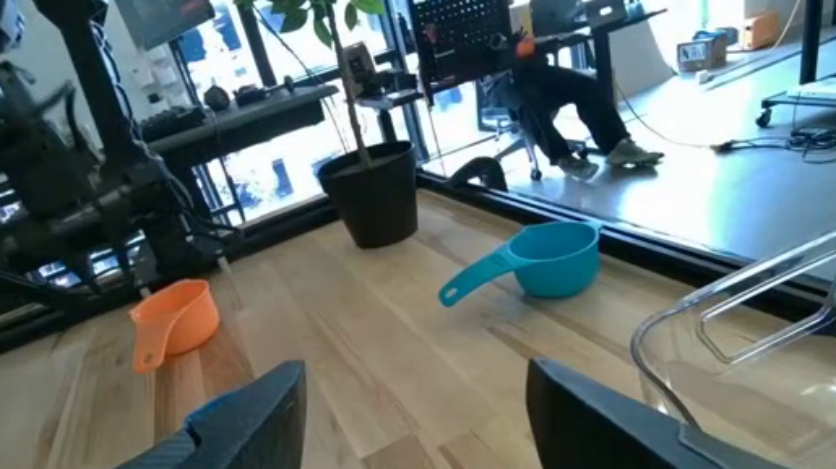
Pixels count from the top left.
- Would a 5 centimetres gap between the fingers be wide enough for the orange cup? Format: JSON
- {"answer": false}
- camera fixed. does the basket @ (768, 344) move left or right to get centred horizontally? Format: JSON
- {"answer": "left"}
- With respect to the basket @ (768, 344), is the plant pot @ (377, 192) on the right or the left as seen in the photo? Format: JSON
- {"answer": "left"}
